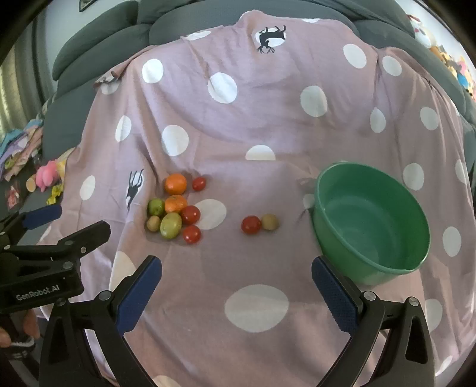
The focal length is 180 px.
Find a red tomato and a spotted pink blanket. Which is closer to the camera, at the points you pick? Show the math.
Red tomato: pixel (192, 234), depth ≈ 26.6 cm
Spotted pink blanket: pixel (240, 108), depth ≈ 35.3 cm
Comparison: 26.6 < 35.3
Closer to the camera: red tomato
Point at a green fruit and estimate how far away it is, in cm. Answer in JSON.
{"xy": [171, 225], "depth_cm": 27.1}
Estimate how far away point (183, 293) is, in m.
0.19
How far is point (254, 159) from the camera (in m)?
0.40
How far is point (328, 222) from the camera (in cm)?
18.3
